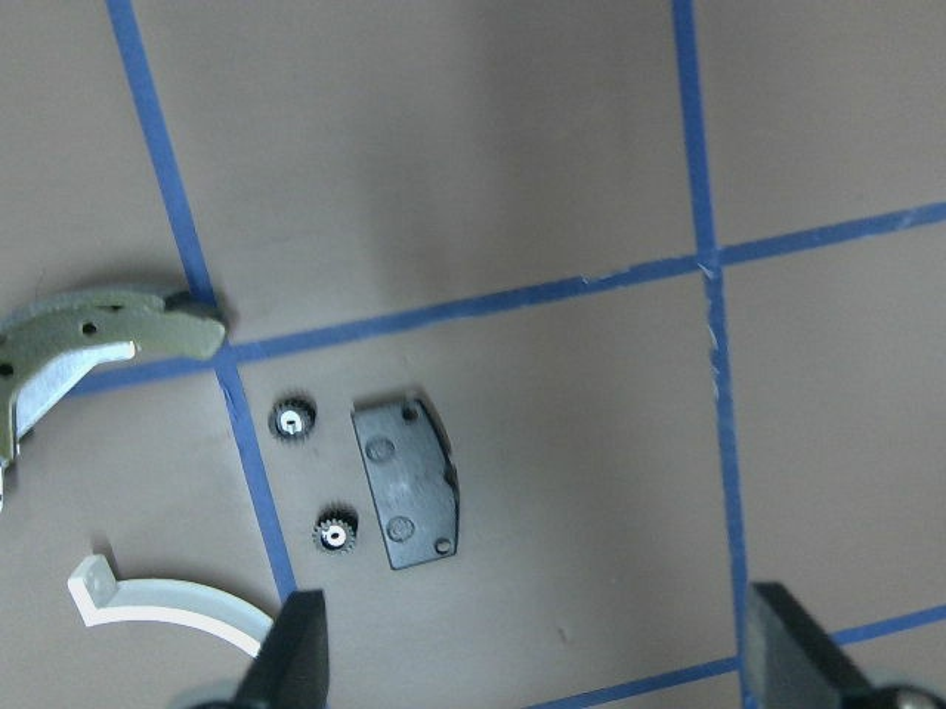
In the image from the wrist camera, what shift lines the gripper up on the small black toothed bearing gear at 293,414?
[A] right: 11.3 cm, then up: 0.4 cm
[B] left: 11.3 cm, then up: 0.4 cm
[B]
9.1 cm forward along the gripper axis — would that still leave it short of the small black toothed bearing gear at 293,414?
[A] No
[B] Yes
[B]
